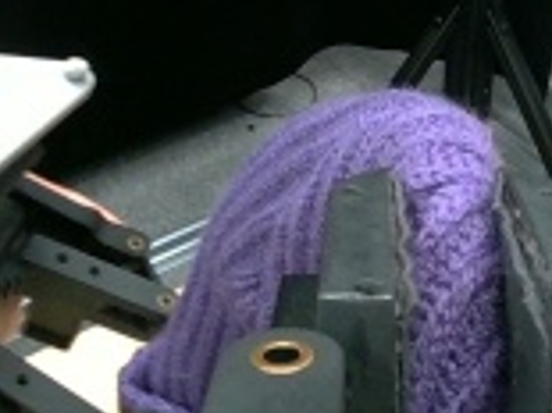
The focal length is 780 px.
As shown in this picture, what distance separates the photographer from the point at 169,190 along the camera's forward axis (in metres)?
1.683

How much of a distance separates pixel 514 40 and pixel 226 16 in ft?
1.922

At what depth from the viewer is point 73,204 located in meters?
0.256

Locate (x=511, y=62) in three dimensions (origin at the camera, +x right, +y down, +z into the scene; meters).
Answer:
(0.456, -0.279, 1.446)

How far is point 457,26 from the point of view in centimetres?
151.4

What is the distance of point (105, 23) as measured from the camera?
1.472m

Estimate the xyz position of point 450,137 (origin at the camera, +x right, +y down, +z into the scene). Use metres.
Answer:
(0.029, -0.012, 0.126)

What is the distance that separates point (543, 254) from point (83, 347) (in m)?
0.529

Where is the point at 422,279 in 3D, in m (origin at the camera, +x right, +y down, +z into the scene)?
(0.018, 0.009, 0.095)

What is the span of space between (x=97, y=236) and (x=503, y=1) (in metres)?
1.355

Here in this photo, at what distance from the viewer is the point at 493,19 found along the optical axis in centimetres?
145.7

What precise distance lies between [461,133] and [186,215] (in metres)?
1.503

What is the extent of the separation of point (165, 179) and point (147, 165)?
0.231 feet

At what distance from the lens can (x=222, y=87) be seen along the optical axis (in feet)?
5.643

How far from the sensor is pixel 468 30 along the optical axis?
4.922ft

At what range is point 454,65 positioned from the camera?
158.3cm

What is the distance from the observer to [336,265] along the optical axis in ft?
0.274
